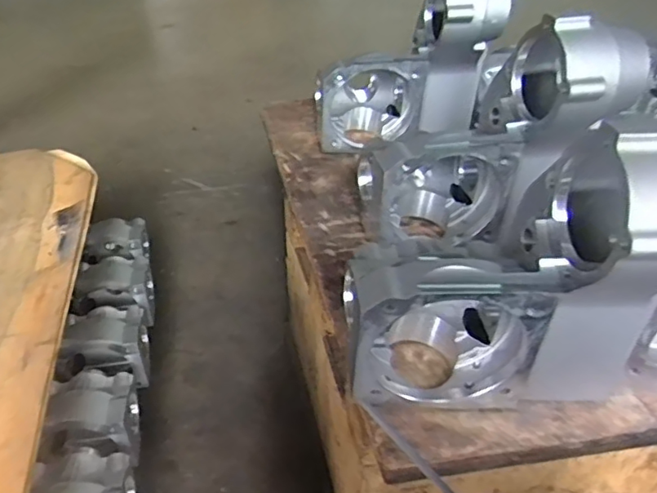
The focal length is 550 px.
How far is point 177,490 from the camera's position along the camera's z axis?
3.460 ft

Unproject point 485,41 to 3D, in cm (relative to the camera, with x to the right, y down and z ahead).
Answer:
(25.5, -34.8, 98.1)

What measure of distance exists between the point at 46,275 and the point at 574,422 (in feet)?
2.419

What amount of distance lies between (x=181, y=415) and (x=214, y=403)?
0.254 feet

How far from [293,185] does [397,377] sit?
47.0 centimetres

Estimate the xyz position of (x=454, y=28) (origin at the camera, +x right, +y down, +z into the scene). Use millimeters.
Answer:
(199, -360, 951)

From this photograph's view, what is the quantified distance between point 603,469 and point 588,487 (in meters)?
0.046

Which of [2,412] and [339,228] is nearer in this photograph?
[2,412]

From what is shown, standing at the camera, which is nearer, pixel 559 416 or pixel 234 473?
pixel 559 416

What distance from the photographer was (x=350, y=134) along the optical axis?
118.3cm

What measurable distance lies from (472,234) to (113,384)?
0.623 metres

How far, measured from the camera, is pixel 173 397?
1.225m

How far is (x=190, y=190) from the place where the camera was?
1.847 metres

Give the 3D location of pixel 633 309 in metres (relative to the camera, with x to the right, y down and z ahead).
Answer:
(0.287, 0.061, 0.587)

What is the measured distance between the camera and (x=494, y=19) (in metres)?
0.955

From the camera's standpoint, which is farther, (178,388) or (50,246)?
(178,388)

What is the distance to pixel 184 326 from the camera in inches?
55.26

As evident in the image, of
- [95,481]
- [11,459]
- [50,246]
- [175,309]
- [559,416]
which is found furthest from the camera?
[175,309]

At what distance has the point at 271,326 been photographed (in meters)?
1.421

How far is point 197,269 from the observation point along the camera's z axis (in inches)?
62.02

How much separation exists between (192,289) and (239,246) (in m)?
0.232

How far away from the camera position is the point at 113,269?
1091 mm

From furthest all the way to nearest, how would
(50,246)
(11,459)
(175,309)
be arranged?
(175,309) > (50,246) > (11,459)
